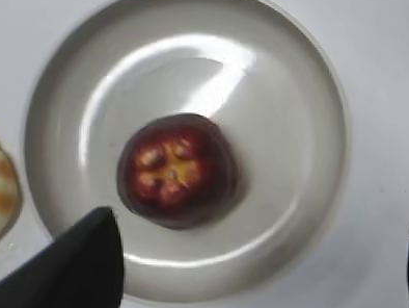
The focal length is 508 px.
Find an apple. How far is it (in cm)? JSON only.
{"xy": [175, 169], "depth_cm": 27.9}
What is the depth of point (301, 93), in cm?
32.9
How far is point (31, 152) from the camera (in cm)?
32.2
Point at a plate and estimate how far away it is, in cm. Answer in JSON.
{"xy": [299, 64], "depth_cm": 32.7}
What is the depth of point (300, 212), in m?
0.33
